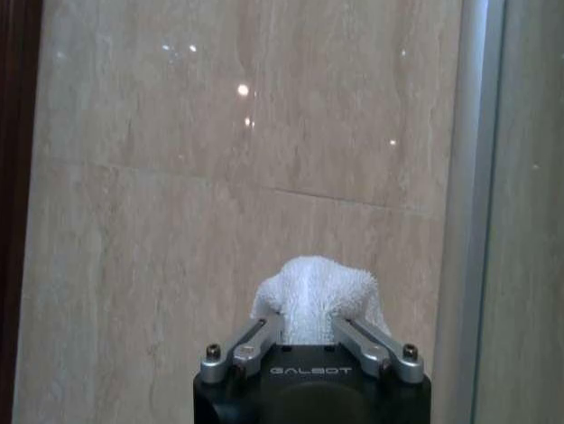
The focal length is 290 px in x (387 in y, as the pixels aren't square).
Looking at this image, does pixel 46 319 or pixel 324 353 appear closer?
pixel 324 353

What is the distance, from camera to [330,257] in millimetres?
358

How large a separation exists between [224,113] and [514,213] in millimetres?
377

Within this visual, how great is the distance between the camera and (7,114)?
31.8 cm

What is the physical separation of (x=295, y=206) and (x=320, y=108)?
9.5 cm

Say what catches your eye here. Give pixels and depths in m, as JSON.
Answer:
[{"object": "towel", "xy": [318, 296], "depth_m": 0.165}]

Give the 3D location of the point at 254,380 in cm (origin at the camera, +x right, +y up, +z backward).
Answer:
(-1.1, -5.3, -12.2)

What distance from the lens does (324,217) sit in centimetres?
35.9

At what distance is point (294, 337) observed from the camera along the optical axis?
6.11 inches

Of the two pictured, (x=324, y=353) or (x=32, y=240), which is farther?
(x=32, y=240)

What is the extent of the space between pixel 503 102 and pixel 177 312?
43.9cm

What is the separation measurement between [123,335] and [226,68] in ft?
0.87

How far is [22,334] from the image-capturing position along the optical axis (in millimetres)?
335

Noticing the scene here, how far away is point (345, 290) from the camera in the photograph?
6.63 inches

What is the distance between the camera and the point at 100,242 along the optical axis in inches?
13.44

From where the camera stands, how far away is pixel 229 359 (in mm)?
127

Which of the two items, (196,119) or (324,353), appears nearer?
(324,353)

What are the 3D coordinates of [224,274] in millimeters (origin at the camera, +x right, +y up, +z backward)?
(-69, -56, -349)
